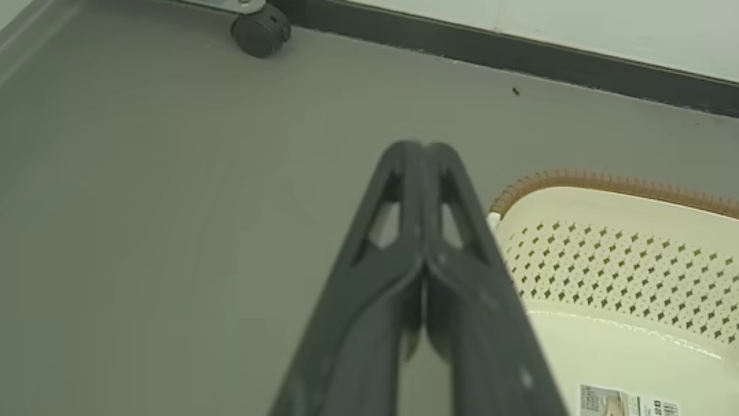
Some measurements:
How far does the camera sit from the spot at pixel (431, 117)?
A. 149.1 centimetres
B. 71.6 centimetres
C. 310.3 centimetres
B. 71.6 centimetres

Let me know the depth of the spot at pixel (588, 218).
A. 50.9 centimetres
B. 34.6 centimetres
A. 50.9 centimetres

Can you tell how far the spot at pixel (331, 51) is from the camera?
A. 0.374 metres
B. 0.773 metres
B. 0.773 metres

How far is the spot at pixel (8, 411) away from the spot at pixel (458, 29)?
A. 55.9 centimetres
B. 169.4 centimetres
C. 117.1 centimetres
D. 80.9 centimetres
A. 55.9 centimetres

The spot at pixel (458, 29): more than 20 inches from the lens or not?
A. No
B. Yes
B. Yes

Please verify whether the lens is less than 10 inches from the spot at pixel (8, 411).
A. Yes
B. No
B. No

